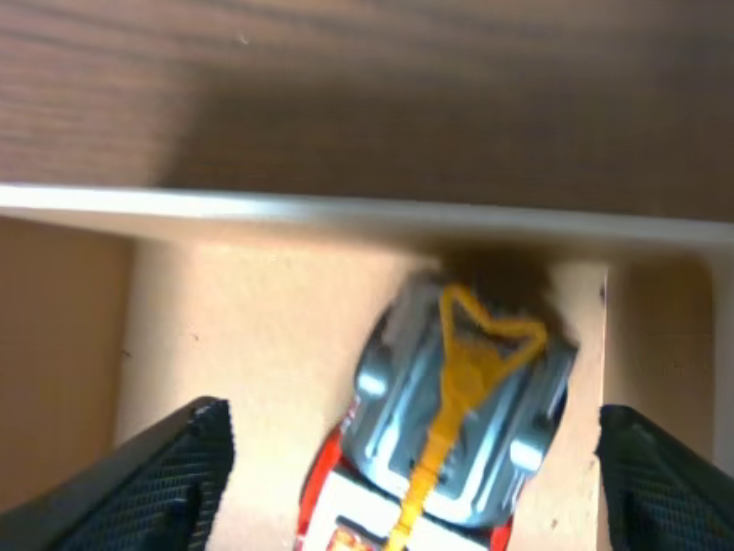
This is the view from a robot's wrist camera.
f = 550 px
With respect to the fingers, the box at (89, 304) is located on the left.
For the fingertips to be even with the box at (89, 304), the arm must advance 3.6 inches.
